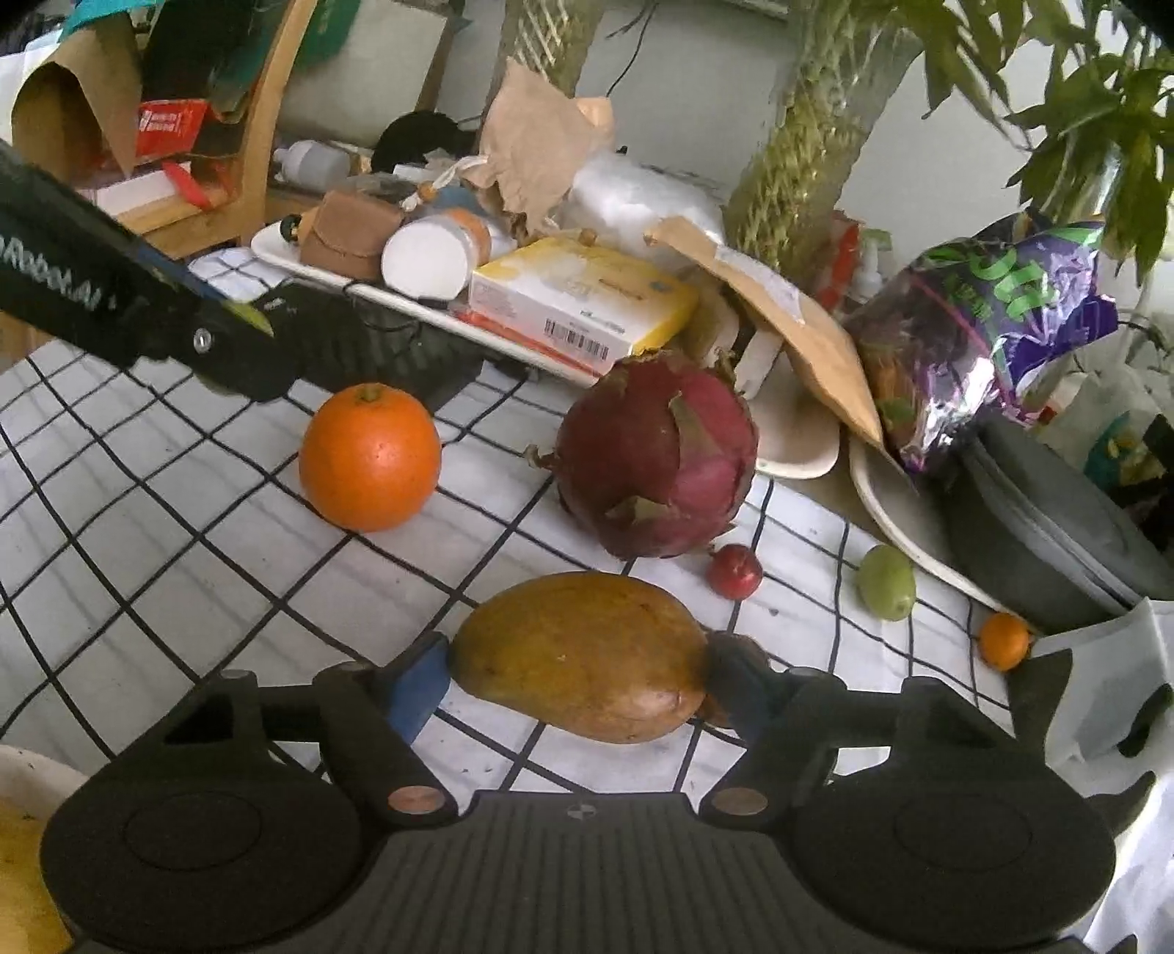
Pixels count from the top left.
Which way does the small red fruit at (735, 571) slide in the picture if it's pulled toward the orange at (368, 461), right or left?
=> left
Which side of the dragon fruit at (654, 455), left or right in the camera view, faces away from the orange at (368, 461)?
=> right
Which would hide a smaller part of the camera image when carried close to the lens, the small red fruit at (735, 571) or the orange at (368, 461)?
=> the small red fruit
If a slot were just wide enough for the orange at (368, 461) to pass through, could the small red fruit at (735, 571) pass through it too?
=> yes
